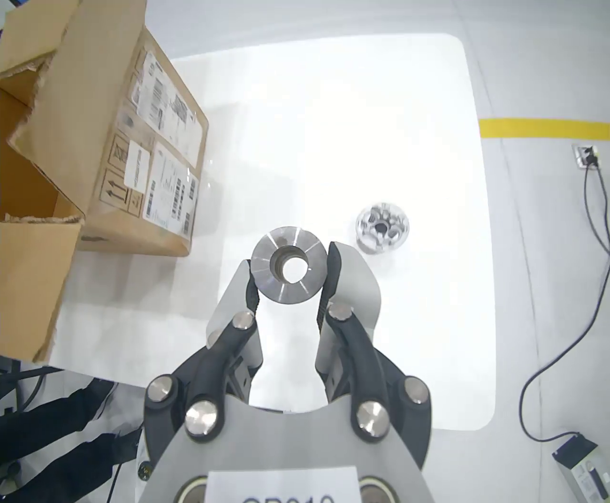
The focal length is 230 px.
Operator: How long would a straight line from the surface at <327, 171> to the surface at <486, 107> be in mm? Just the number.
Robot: 1136
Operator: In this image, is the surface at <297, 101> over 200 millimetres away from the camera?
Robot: yes
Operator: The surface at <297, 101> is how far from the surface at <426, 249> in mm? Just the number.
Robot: 309
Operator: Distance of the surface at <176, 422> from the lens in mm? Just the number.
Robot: 65
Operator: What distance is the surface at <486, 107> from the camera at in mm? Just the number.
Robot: 961
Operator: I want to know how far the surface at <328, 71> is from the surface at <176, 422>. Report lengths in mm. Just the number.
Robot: 481
